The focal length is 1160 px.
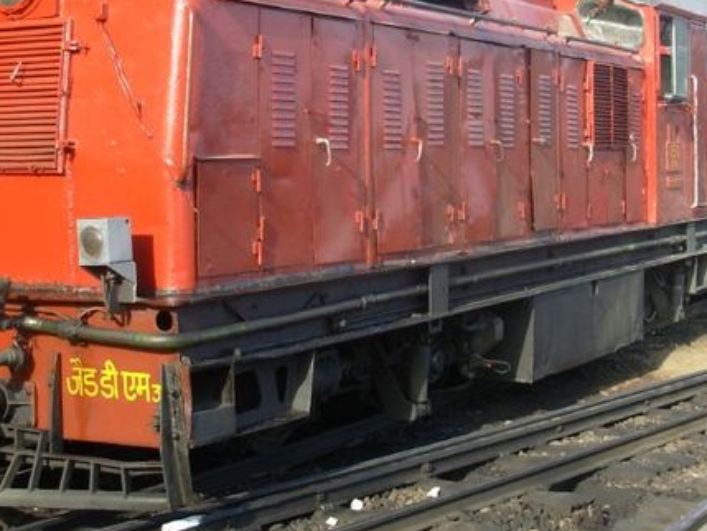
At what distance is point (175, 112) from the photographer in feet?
19.0

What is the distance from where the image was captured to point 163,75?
584 centimetres

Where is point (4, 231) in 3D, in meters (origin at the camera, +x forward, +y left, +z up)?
(6.37, 1.89, 0.19)

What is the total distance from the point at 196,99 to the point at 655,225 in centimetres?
674

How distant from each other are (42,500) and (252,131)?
217 cm

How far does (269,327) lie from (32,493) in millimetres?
1447

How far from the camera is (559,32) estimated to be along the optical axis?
1029cm

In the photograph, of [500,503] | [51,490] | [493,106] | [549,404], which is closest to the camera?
[51,490]

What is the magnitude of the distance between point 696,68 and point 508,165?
461 cm

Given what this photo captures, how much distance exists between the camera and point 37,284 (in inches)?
243

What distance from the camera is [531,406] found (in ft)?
33.9

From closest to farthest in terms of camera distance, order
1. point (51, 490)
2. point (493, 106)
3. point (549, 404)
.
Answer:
1. point (51, 490)
2. point (493, 106)
3. point (549, 404)

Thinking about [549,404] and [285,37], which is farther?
[549,404]

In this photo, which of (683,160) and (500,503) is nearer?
(500,503)

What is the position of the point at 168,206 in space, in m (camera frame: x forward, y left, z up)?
(5.79, 0.91, 0.29)

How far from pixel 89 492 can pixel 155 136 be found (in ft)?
5.85

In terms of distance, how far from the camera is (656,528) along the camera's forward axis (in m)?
6.65

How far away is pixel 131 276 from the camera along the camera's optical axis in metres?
5.62

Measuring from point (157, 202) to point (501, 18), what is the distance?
166 inches

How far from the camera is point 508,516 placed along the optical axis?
6.88 m

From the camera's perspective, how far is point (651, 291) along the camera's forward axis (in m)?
12.5

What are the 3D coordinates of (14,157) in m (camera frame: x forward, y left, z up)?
(6.31, 1.83, 0.58)

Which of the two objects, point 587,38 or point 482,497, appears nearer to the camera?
point 482,497
